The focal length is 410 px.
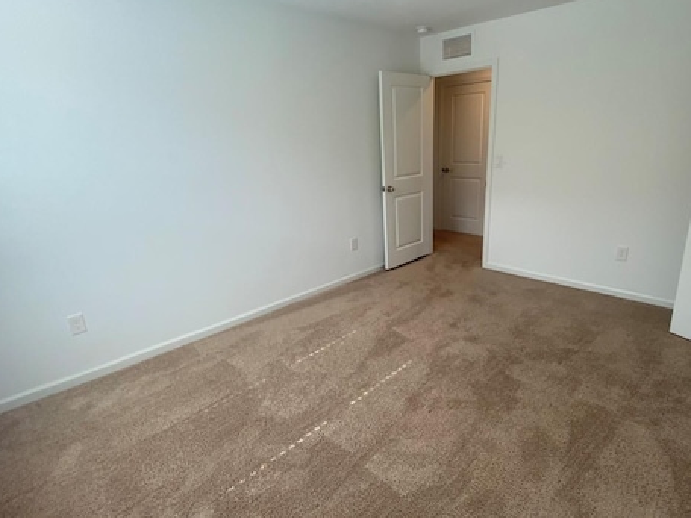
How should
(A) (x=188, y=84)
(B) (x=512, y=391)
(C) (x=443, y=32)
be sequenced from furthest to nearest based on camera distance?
(C) (x=443, y=32) → (A) (x=188, y=84) → (B) (x=512, y=391)

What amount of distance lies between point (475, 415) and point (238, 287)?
1.97m

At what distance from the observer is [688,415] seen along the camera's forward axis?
1.91 m

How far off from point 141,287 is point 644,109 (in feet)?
12.2

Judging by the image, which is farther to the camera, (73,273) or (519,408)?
(73,273)

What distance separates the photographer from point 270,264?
3387 millimetres

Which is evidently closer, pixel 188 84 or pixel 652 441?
pixel 652 441

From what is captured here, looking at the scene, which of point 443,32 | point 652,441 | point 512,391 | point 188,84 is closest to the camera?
point 652,441

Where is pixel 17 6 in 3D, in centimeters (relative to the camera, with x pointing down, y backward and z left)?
(-123, -214, 158)

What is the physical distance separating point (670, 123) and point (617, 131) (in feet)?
1.12

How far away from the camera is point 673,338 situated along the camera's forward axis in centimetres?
260

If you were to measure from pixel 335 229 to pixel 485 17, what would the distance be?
2.22m

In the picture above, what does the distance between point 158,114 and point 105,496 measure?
2.05 meters

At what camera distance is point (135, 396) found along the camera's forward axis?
247 centimetres

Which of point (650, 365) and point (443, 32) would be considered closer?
point (650, 365)

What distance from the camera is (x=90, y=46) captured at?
234 cm

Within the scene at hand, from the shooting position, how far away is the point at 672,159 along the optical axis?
9.22ft

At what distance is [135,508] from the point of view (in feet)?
5.66

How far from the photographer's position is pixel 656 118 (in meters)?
2.83

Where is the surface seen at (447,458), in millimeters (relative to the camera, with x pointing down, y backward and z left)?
(886, -1803, -462)

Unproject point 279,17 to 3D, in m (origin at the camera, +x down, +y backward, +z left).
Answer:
(-1.76, -3.05, 0.46)

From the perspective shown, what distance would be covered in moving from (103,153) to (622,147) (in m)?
3.57

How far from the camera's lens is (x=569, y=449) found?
1788 millimetres
